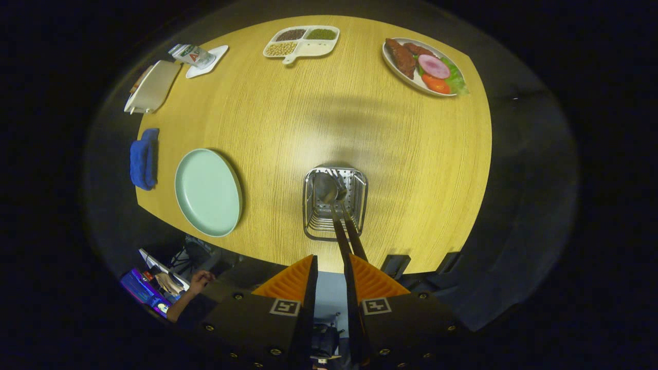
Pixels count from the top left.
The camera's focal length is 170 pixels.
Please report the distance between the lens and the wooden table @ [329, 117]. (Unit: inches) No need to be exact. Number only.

11

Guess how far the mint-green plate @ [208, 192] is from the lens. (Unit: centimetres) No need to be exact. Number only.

30

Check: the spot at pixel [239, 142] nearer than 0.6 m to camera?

Yes

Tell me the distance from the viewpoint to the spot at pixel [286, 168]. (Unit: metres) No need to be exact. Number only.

0.29

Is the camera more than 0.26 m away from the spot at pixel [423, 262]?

Yes

